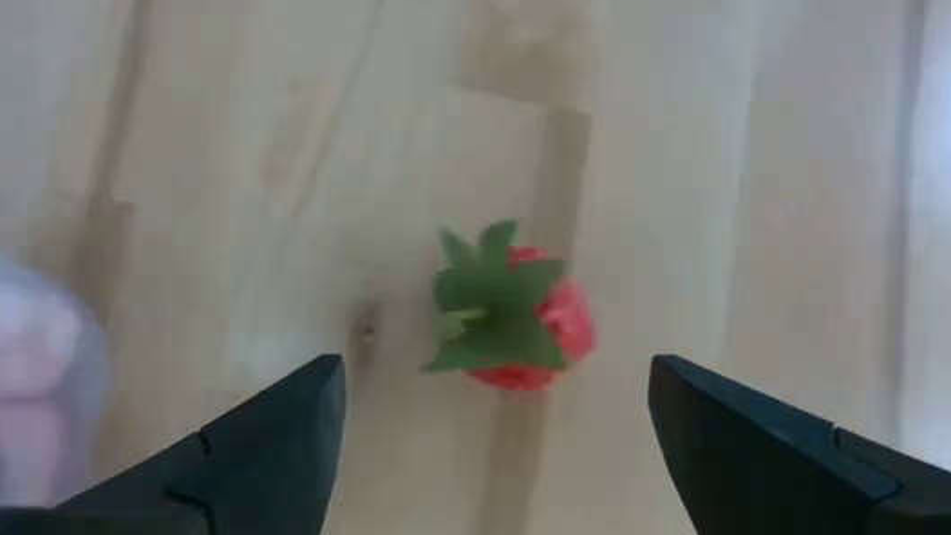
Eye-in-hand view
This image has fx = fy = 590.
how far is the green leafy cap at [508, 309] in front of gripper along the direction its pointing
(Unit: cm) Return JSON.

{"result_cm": 2.4}

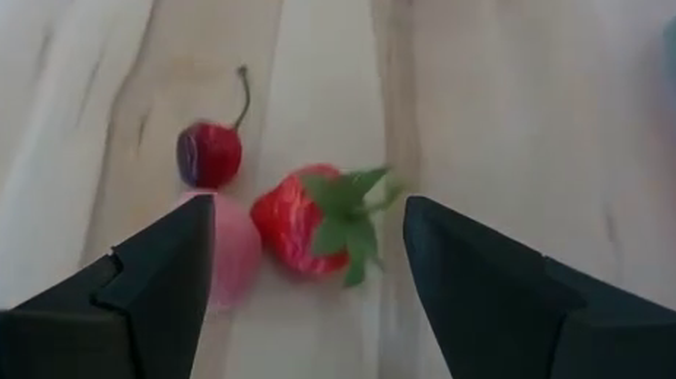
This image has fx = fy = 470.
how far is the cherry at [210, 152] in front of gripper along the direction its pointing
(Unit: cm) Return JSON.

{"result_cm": 4.2}

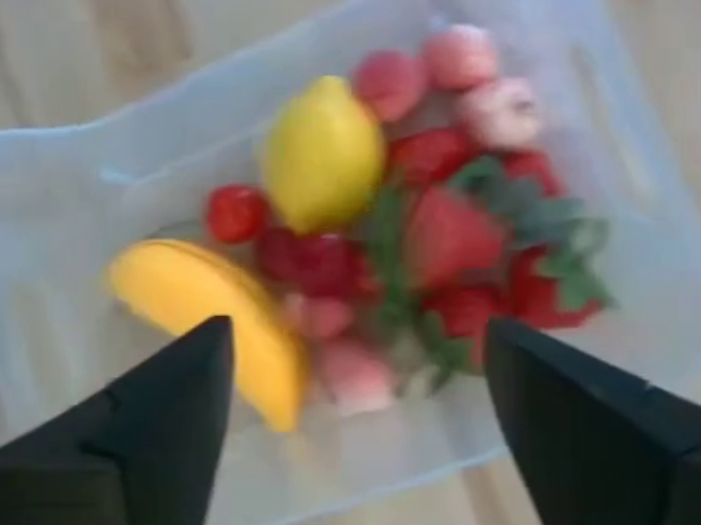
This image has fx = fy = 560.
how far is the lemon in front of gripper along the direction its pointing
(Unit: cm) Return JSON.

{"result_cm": 9.4}

